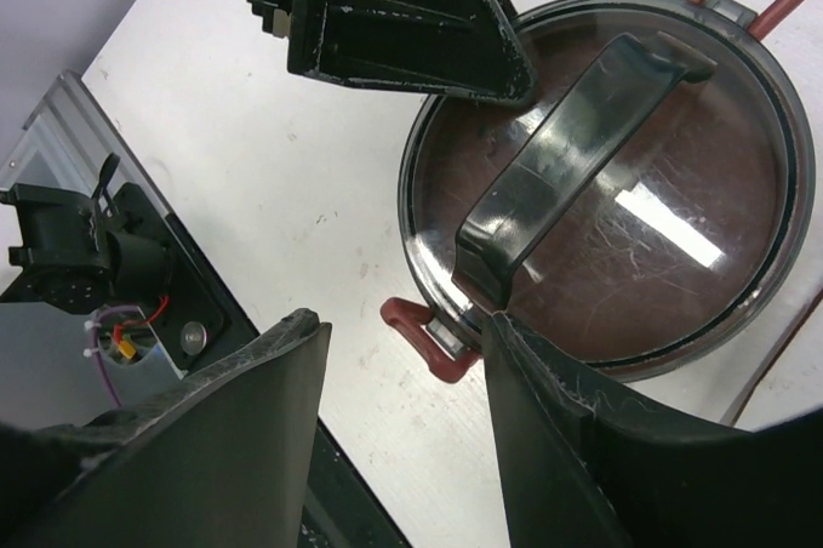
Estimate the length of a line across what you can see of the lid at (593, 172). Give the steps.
Actual size ≈ 13.8 cm
Edge pixels: (413, 132), (805, 220)
Apparent size = √((805 - 413)² + (220 - 132)²) = 402 px
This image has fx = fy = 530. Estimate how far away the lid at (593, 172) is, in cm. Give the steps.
Distance = focal length · actual size / apparent size = 530 · 13.8 / 402 = 18.2 cm
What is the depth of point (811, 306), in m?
0.30
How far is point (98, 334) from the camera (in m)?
0.53
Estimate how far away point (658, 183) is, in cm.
18.1
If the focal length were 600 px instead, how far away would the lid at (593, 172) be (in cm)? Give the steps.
Distance = focal length · actual size / apparent size = 600 · 13.8 / 402 = 20.6 cm
